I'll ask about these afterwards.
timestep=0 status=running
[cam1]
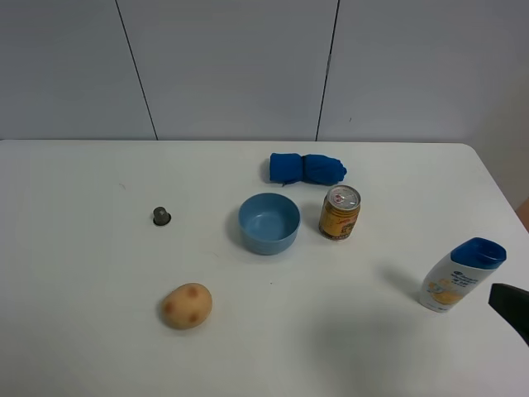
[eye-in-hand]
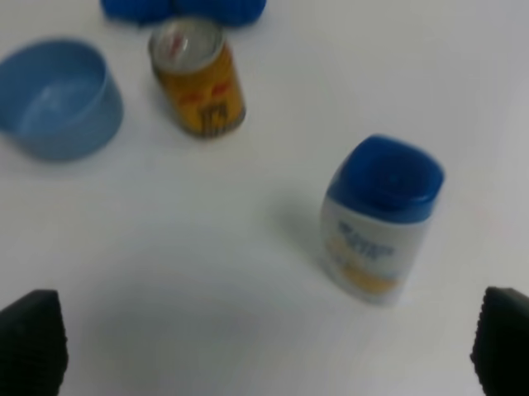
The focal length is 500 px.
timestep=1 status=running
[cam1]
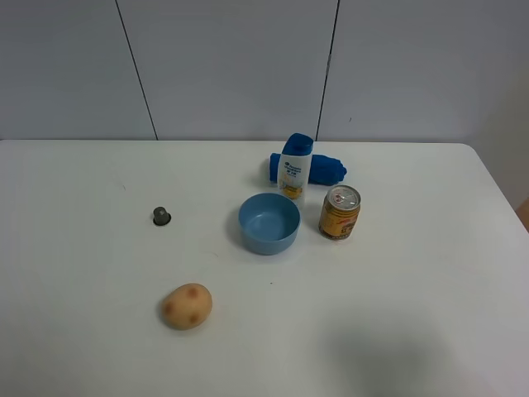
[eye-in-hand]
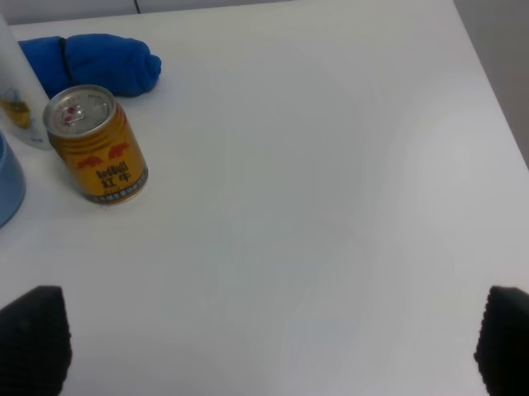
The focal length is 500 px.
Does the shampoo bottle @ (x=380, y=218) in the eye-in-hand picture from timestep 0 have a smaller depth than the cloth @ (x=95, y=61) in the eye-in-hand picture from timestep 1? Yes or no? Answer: Yes
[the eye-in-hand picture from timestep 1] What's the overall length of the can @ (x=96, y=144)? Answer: About 10.8 centimetres
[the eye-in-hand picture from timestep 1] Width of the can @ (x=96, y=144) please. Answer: About 6.3 centimetres
